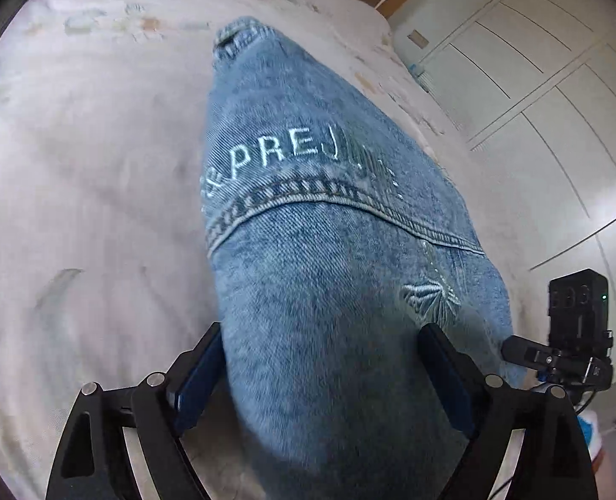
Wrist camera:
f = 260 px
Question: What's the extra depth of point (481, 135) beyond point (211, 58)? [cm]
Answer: Something like 91.5 centimeters.

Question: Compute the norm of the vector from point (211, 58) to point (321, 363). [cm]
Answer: Looks like 27.4 centimeters.

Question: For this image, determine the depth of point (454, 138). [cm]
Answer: The depth is 54.3 centimeters.

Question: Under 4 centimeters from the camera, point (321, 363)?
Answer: No

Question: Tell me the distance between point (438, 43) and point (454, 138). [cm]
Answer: Close to 142.1 centimeters.

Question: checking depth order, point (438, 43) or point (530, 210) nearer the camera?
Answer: Point (530, 210).

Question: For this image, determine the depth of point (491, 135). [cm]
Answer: That's 105.6 centimeters.

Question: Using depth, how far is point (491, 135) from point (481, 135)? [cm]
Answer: It comes to 6.3 centimeters.

